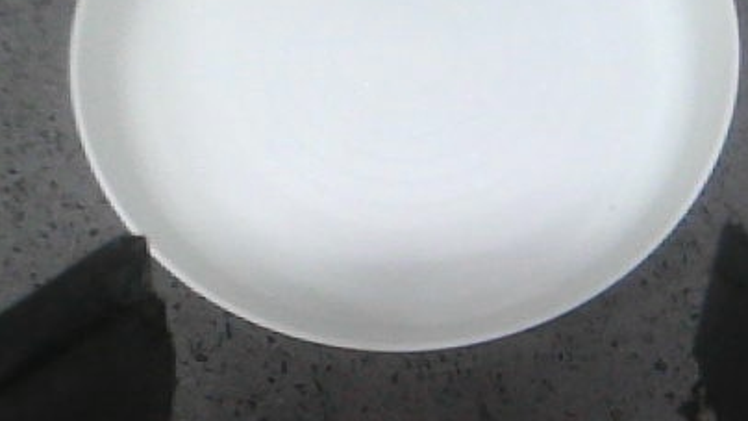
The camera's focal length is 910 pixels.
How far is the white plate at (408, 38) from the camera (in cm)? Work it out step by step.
Physical size ≈ 18.1 cm
Edge pixels: (71, 61), (735, 61)
Apparent size = 735 - 71 = 664 px
Distance from the camera = focal length × physical size / apparent size = 910 × 18.1 / 664 = 24.8 cm
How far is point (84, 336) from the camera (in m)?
0.087
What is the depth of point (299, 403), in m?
0.229
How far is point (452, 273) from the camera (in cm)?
23.9
